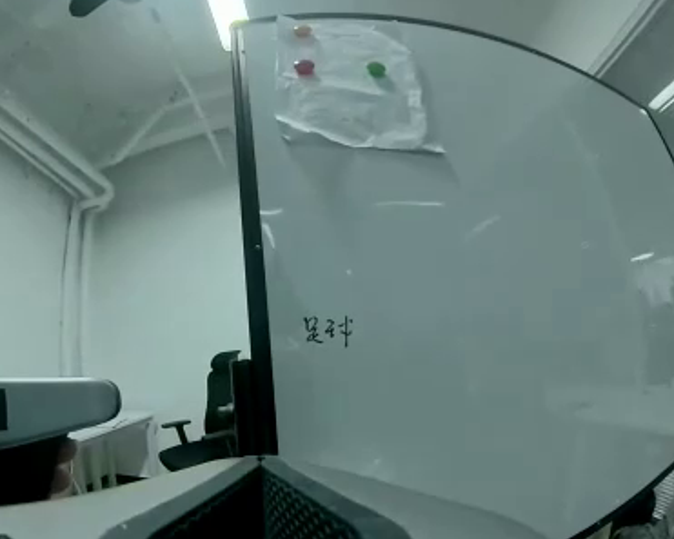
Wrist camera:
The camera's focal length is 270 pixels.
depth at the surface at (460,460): 253 millimetres
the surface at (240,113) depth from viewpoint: 337 millimetres
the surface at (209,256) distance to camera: 2065 millimetres
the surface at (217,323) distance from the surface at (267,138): 1877 millimetres
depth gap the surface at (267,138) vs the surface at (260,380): 83 millimetres
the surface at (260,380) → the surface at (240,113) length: 332 millimetres
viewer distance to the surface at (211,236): 2115 millimetres
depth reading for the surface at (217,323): 1918 millimetres
